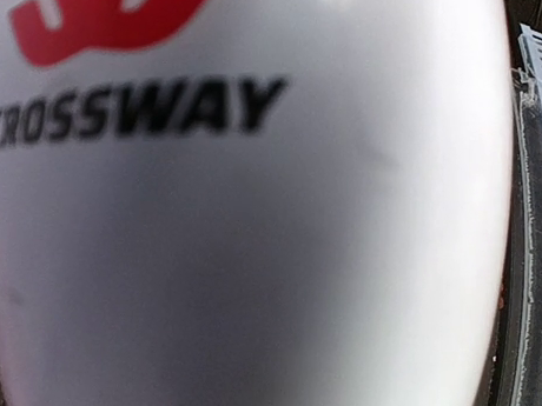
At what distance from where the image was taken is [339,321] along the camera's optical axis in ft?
0.143

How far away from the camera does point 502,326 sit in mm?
227

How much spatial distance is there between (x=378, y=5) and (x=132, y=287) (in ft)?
0.141

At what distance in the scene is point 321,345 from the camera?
0.142 ft

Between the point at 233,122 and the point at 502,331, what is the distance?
10.10 inches

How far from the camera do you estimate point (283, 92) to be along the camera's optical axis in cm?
4.2

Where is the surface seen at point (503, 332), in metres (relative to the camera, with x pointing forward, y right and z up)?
(0.225, 0.153, -0.081)

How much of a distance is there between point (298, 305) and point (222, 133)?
0.066ft

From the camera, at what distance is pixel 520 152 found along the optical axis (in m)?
0.268

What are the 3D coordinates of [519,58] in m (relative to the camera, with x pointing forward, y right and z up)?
(0.304, 0.226, 0.130)

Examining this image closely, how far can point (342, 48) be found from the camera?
0.043 m

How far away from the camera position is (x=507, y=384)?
0.212 m

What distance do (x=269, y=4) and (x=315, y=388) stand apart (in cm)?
4.4

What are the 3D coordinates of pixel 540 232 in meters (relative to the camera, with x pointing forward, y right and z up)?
(0.246, 0.193, -0.018)

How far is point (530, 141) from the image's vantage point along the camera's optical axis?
0.891 ft

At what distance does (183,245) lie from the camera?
4.2 cm

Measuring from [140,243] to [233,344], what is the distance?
0.015 metres
